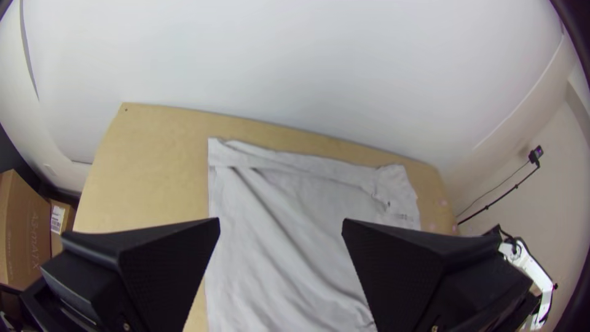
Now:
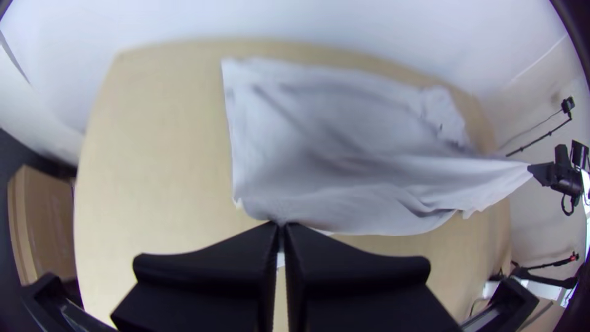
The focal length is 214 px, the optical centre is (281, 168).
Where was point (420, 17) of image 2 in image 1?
[381, 105]
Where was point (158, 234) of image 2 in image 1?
hidden
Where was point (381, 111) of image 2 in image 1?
[333, 192]
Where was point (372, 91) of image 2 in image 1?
[328, 175]
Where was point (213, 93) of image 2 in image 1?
[199, 167]
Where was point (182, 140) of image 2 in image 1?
[171, 201]
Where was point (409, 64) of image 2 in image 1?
[369, 145]
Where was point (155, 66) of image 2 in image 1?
[154, 131]
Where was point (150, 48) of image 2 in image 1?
[151, 112]
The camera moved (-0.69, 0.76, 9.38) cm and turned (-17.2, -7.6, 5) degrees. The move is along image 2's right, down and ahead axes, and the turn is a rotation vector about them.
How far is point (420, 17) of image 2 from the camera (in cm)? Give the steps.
Match in image 1: (381, 105)
Lens distortion: too large to triangulate
Depth ~ 32.2 cm
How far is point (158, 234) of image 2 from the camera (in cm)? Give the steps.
Match in image 1: hidden, so can't triangulate
Depth ~ 24.2 cm
